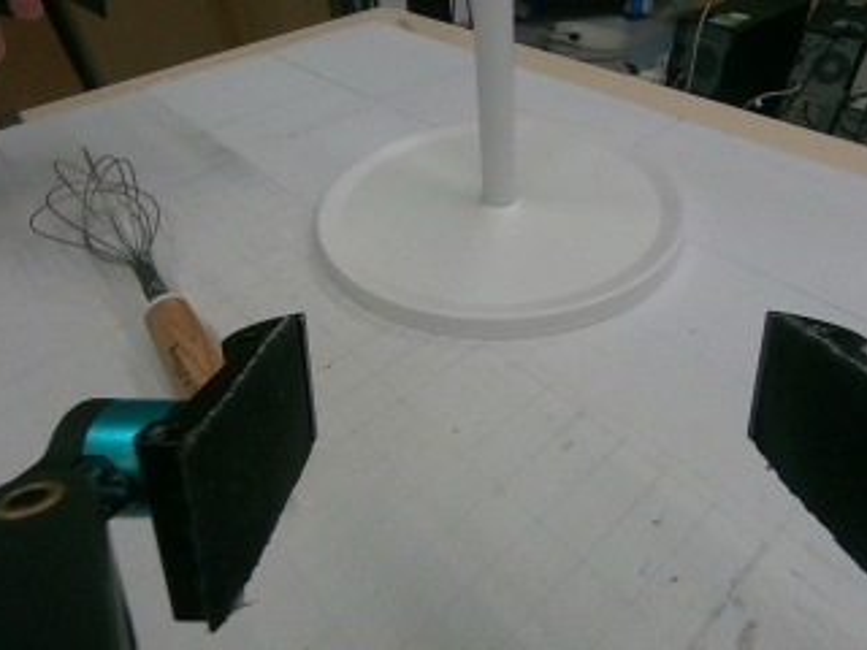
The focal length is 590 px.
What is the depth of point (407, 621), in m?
0.18
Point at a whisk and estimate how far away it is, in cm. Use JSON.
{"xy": [98, 215], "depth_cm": 37.2}
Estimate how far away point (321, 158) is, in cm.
41.2
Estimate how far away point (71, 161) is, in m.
0.43
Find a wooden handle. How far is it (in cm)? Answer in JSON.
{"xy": [191, 361], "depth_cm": 23.9}
